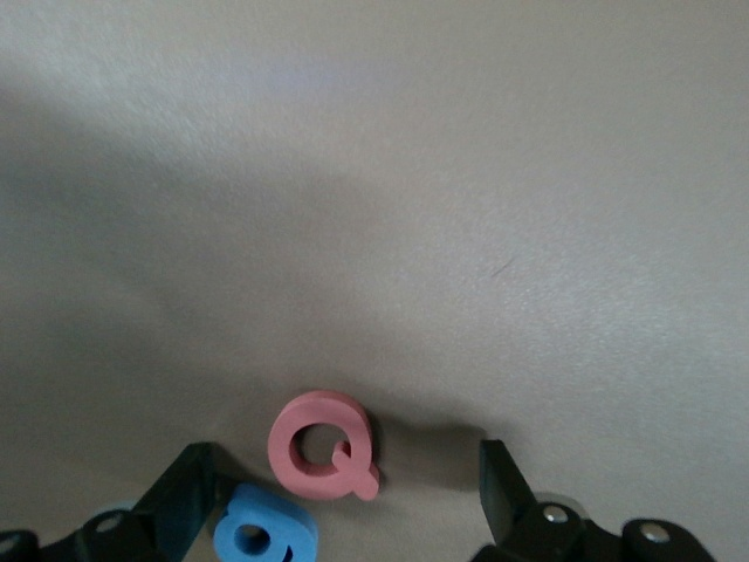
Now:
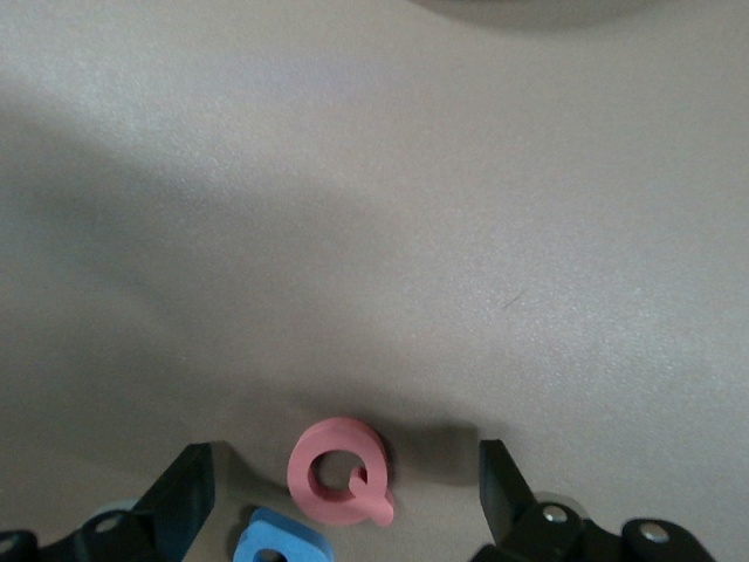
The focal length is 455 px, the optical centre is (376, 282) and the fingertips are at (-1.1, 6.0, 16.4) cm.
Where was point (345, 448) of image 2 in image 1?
[328, 421]
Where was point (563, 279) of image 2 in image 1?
[555, 245]
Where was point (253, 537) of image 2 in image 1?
[234, 513]
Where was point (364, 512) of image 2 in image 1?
[347, 486]
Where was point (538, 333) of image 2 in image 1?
[529, 301]
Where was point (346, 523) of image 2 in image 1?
[330, 498]
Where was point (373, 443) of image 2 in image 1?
[358, 416]
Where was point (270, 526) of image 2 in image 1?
[252, 501]
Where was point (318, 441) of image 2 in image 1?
[300, 414]
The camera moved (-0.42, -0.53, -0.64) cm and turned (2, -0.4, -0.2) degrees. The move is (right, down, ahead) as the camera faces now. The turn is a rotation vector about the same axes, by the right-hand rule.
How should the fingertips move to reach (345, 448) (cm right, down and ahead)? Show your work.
Match in image 1: (328, 421)
Lens distortion: small
Without the rotation = (328, 421) rotated by (-2, 0.4, 0.2) degrees = (330, 438)
Shift in x = 330 − 345 = -15 px
Pixels from centre = 330 − 376 = -46 px
Depth = (focal length × move right − pixels from centre × move ahead) ÷ shift = (455 × (-0.42) − (-46) × (-0.64)) ÷ (-15) = (-191.1 − 29.44) ÷ (-15) = -220.54 ÷ (-15) = 14.7 cm
Right of the camera = (x − centre x) × depth ÷ focal length = (345 − 376) × 14.7 ÷ 455 = -1.0 cm
Down from the camera = (y − centre y) × depth ÷ focal length = (448 − 282) × 14.7 ÷ 455 = 5.4 cm
Offset = (right, down, depth) − fingertips = (-1.0, 5.4, 14.7) − (-1.1, 6.0, 16.4) = (0.1, -0.6, -1.7) cm
Between the fingers? yes
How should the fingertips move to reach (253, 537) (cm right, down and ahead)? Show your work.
Match in image 1: (234, 513)
Lens distortion: small
Without the rotation = (234, 513) rotated by (-2, 0.4, 0.2) degrees = (234, 532)
Shift in x = 234 − 253 = -19 px
Pixels from centre = 234 − 376 = -142 px
Depth = (focal length × move right − pixels from centre × move ahead) ÷ shift = (455 × (-0.42) − (-142) × (-0.64)) ÷ (-19) = (-191.1 − 90.88) ÷ (-19) = -281.98 ÷ (-19) = 14.8 cm
Right of the camera = (x − centre x) × depth ÷ focal length = (253 − 376) × 14.8 ÷ 455 = -4.0 cm
Down from the camera = (y − centre y) × depth ÷ focal length = (537 − 282) × 14.8 ÷ 455 = 8.3 cm
Offset = (right, down, depth) − fingertips = (-4.0, 8.3, 14.8) − (-1.1, 6.0, 16.4) = (-2.9, 2.3, -1.6) cm
Between the fingers? no
